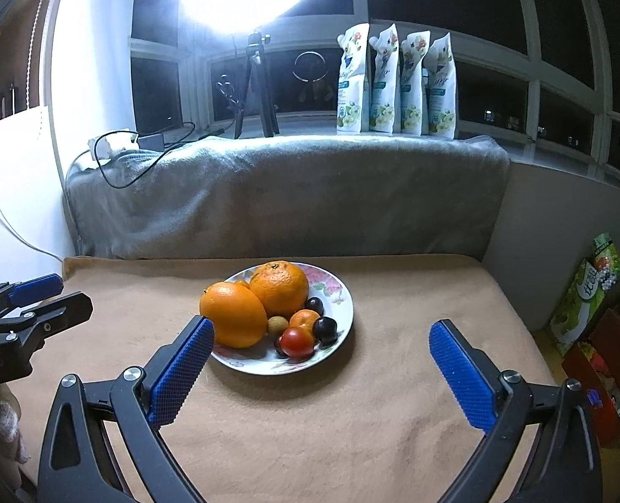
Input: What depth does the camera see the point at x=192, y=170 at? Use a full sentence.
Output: From the look of it, the point at x=192, y=170 is 33.5 cm from the camera.
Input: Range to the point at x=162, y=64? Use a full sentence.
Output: From the viewpoint of this photo, the point at x=162, y=64 is 69.2 cm away.
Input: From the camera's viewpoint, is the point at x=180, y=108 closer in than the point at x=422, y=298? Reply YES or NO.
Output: NO.
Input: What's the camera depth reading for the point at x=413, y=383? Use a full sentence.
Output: Measured from the camera, the point at x=413, y=383 is 21.9 cm away.
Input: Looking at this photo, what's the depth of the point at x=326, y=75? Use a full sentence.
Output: From where the picture was taken, the point at x=326, y=75 is about 88.5 cm away.
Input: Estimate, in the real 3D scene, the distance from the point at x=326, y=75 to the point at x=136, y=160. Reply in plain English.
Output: Straight-line distance, the point at x=326, y=75 to the point at x=136, y=160: 86.5 cm.
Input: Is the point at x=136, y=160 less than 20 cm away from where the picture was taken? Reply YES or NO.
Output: NO.
